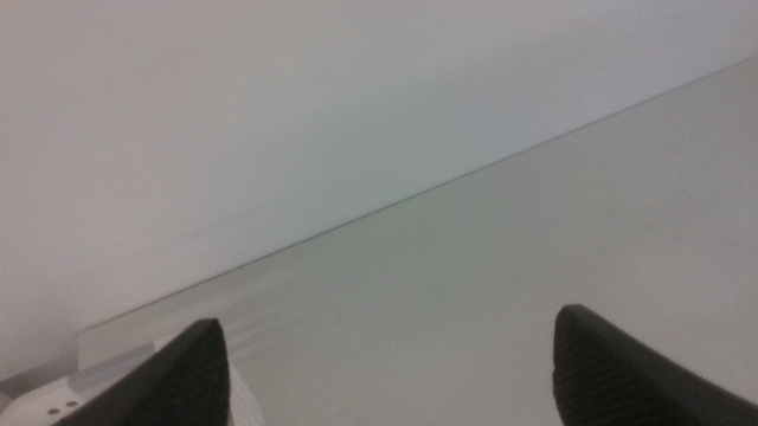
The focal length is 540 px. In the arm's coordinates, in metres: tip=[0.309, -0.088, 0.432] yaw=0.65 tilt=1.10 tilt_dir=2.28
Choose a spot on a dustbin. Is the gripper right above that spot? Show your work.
Dustbin: at (53, 408)
Going straight down, the gripper lands: below the image
Error right in the image ~ -0.312 m
Error up in the image ~ 0.120 m
Image right, in the arm's axes = (cos(yaw), sin(yaw)) = (cos(0.65), sin(0.65)) = (0.796, 0.605)
Image up, in the arm's axes = (-sin(yaw), cos(yaw)) = (-0.605, 0.796)
Move = error right * image right + error up * image up = -0.312 * (0.796, 0.605) + 0.120 * (-0.605, 0.796) = (-0.321, -0.093) m
New position = tip + move = (0.309, -0.088) + (-0.321, -0.093) = (-0.012, -0.181) m
Length of the move = sqrt((-0.321)**2 + (-0.093)**2) = 0.334 m
Lined up (within 0.02 m)? 0.334 >= 0.02, so no
